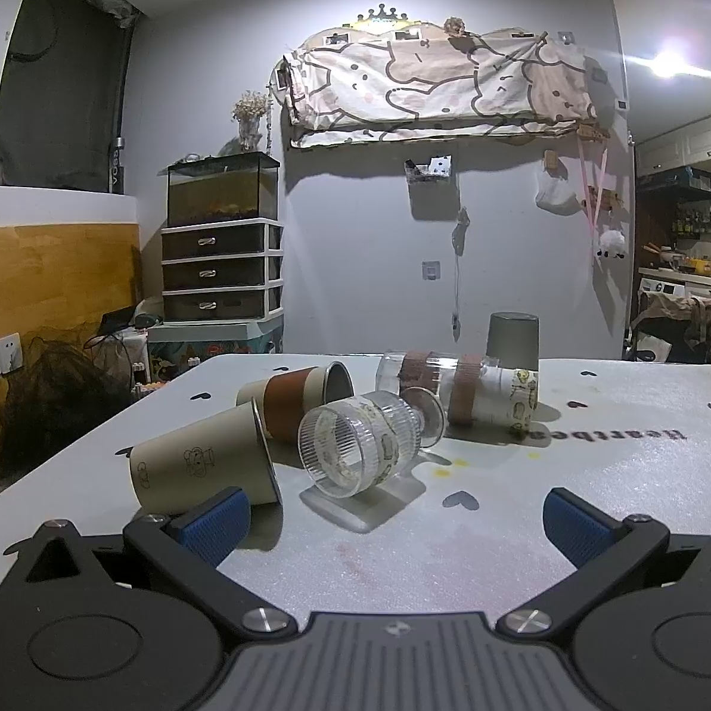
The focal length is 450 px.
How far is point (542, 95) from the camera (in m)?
1.103
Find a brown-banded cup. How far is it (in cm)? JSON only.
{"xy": [297, 397], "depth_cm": 39.5}
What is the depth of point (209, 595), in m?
0.066
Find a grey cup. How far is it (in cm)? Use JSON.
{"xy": [512, 340], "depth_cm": 51.6}
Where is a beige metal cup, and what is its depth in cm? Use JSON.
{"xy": [201, 468], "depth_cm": 27.7}
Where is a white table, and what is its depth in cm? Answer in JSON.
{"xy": [607, 489], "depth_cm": 34.3}
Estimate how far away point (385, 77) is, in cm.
112.8
